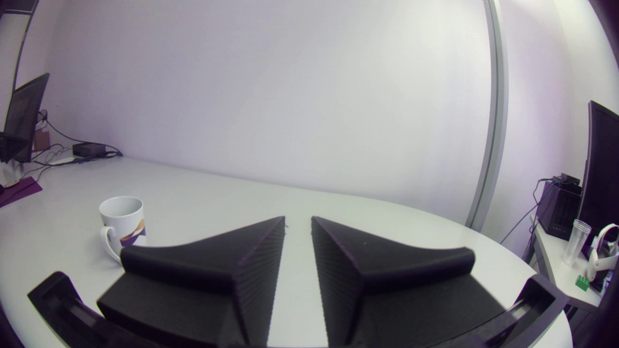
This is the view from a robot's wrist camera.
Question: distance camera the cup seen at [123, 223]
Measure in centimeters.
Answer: approx. 23.4 centimetres

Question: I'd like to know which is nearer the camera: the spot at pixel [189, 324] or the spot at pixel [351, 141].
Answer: the spot at pixel [189, 324]

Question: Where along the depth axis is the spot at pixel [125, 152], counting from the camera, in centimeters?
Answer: approx. 82.8 centimetres

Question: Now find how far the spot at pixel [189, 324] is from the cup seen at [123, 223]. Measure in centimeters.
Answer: approx. 30.7 centimetres

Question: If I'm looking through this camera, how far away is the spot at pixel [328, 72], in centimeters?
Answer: approx. 66.5 centimetres

